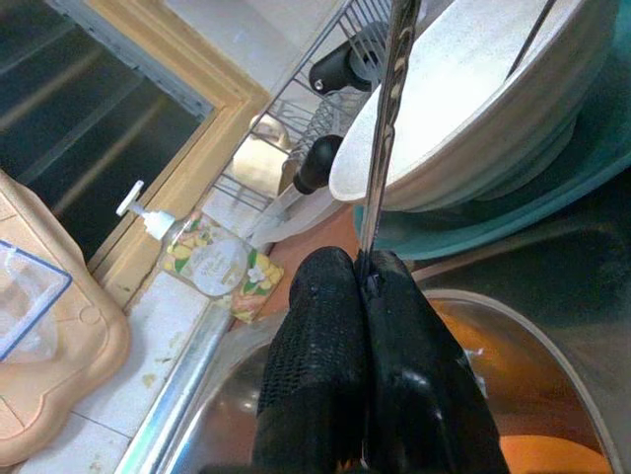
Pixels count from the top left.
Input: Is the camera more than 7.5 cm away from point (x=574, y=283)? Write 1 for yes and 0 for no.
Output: 1
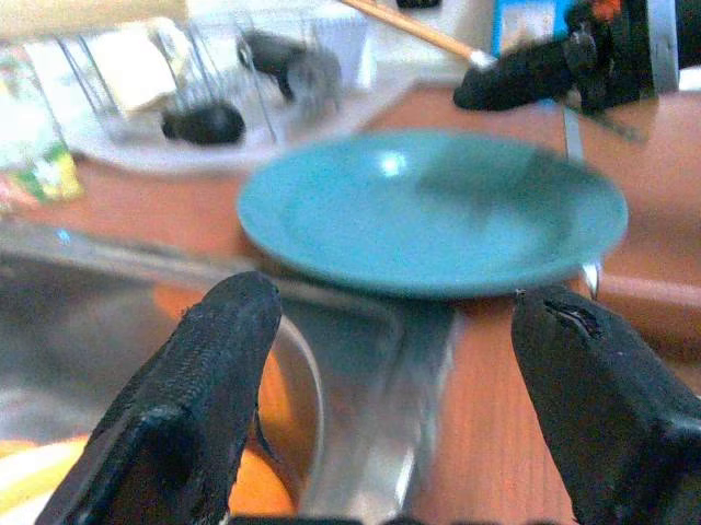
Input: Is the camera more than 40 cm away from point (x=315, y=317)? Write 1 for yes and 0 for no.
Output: 0
